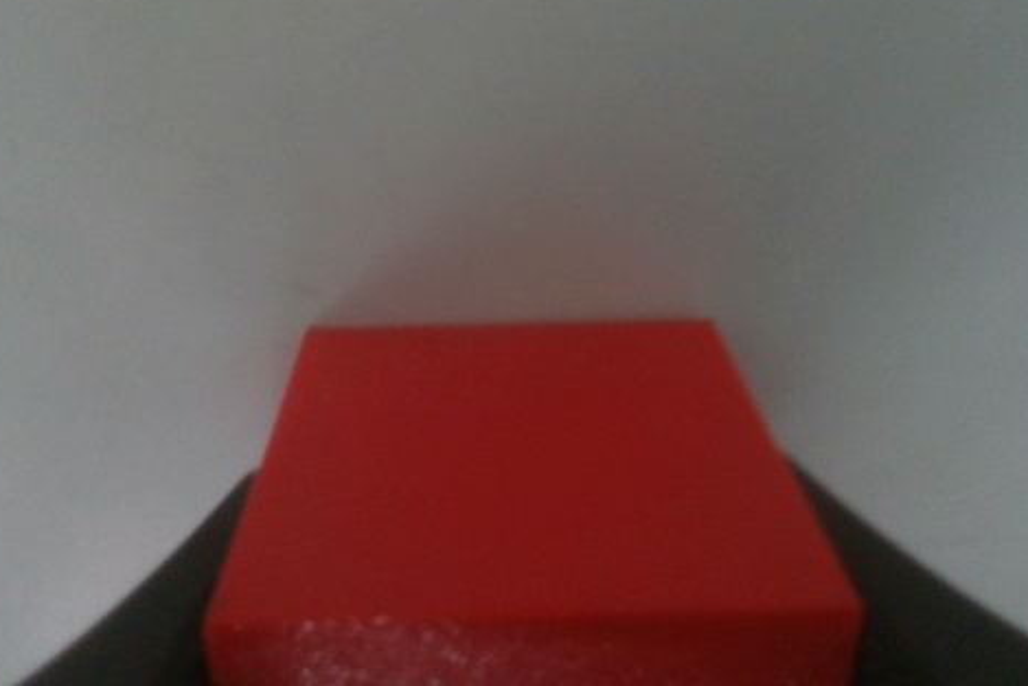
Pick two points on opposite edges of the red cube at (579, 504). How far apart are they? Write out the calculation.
Actual size: about 4.8 cm
Endpoints: (248, 504), (805, 504)
Size in pixels = 805 - 248 = 557 px
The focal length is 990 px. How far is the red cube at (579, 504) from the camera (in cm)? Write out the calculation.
Distance = focal length * actual size / size in pixels = 990 * 4.8 / 557 = 8.5 cm
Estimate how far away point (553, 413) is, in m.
0.10
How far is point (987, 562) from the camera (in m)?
0.13
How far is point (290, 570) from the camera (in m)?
0.08
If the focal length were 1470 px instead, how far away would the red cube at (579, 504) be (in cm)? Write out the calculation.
Distance = focal length * actual size / size in pixels = 1470 * 4.8 / 557 = 12.7 cm
